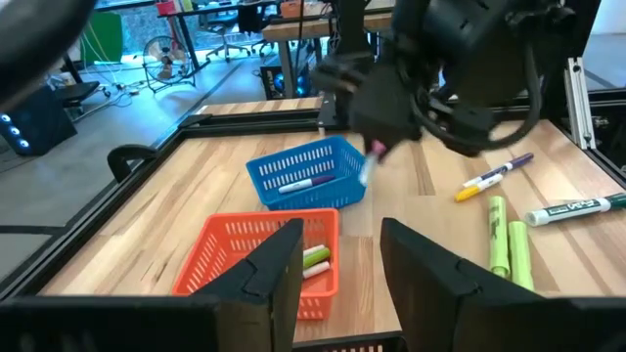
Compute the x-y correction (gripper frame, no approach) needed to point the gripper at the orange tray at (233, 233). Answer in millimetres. Go 109 mm to the left and 134 mm down.
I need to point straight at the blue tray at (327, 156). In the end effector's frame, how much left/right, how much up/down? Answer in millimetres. Aligning the claw with the blue tray at (327, 156) in the end effector's frame takes 8 mm to the right and 83 mm down.
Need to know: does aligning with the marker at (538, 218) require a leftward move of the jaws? no
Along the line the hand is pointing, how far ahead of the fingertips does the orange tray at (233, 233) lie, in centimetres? It's 23.7 cm.
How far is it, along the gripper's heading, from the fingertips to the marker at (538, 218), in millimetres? Approx. 226 mm.
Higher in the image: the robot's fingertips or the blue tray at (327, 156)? The blue tray at (327, 156) is higher in the image.
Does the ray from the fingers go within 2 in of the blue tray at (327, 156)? no
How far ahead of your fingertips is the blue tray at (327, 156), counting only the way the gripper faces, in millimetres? About 389 mm along the axis.
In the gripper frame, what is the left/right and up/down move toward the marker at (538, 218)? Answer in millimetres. To center the marker at (538, 218) on the tool axis, the gripper moves 244 mm to the right and 109 mm down.
